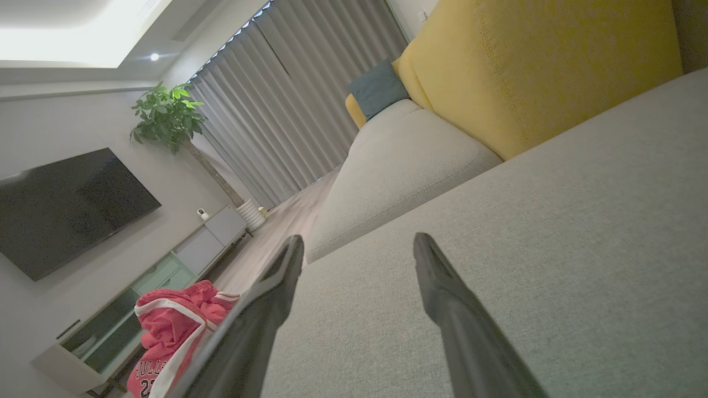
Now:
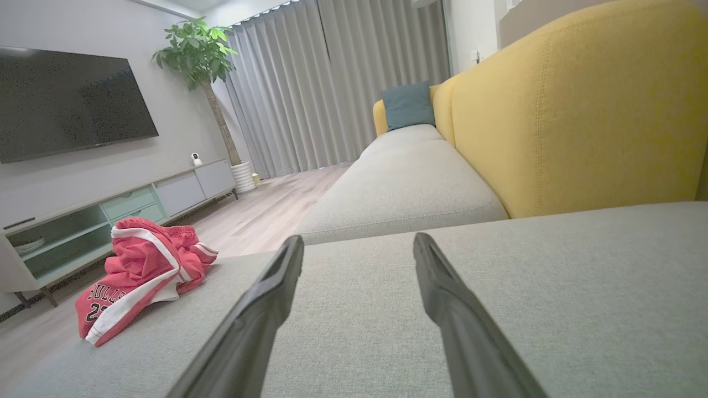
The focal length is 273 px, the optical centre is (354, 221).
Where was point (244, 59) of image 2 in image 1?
[212, 107]
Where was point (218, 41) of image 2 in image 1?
[182, 99]
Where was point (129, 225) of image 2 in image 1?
[148, 300]
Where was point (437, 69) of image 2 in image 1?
[393, 43]
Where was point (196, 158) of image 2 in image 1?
[202, 213]
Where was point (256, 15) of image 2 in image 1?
[208, 62]
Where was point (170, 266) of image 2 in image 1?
[197, 324]
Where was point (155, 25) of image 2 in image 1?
[121, 106]
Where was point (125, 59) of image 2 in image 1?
[107, 148]
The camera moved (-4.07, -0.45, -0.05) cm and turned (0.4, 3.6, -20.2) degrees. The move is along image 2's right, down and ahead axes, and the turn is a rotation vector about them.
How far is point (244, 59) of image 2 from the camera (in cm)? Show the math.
Same point in image 1: (212, 107)
Lens distortion: small
With the camera's turn undone = (212, 107) rotated by (-0.4, -3.6, 20.2) degrees = (240, 60)
Parallax in x = 240 - 244 = -4 px, too small to triangulate
Depth by eye: about 363.5 cm
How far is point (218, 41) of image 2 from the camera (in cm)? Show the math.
Same point in image 1: (182, 99)
Lens distortion: small
With the camera's turn undone = (182, 99) rotated by (-0.4, -3.6, 20.2) degrees = (213, 40)
Parallax in x = 213 - 218 = -5 px, too small to triangulate
Depth by eye: about 302.3 cm
